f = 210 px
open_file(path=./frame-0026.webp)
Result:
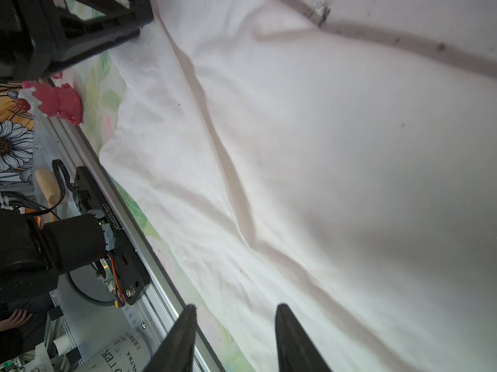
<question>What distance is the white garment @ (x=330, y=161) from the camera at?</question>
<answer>124 mm</answer>
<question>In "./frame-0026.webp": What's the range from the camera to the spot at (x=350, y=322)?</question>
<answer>131 mm</answer>
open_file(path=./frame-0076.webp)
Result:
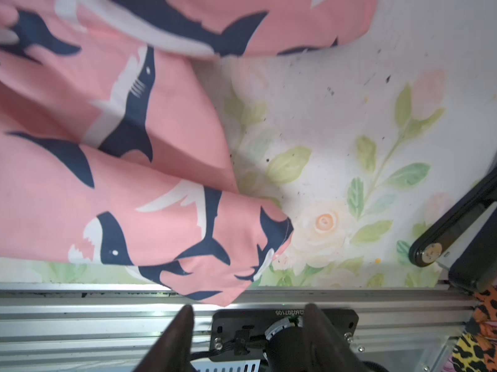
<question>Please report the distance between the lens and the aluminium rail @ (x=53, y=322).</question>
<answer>222 mm</answer>
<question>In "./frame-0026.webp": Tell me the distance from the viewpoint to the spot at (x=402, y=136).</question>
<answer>106 mm</answer>
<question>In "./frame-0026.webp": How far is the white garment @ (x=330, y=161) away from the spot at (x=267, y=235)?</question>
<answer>64 mm</answer>
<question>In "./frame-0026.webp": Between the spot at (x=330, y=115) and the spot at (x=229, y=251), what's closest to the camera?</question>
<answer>the spot at (x=330, y=115)</answer>
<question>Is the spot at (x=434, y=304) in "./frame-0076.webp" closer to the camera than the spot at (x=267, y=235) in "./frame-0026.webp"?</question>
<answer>no</answer>
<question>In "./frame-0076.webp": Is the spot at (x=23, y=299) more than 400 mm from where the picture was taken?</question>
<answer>no</answer>
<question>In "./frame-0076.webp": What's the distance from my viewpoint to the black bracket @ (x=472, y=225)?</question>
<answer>251 mm</answer>
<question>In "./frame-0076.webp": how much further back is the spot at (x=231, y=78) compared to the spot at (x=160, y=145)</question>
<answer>26 mm</answer>
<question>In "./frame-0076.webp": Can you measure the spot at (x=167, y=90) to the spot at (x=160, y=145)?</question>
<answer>37 mm</answer>
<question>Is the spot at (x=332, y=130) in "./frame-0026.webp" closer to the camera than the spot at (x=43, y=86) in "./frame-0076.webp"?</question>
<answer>yes</answer>
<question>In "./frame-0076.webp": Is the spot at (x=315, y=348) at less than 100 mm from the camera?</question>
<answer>yes</answer>
